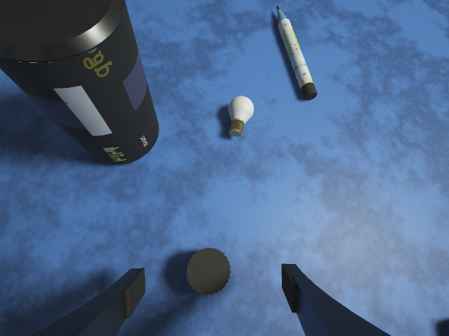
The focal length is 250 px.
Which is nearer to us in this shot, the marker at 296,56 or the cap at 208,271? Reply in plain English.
Pretty sure it's the cap.
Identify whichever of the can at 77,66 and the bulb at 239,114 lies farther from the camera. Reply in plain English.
Looks like the bulb.
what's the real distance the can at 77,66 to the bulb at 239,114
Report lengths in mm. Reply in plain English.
Around 134 mm, point to point.
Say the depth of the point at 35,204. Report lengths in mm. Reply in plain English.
That's 193 mm.
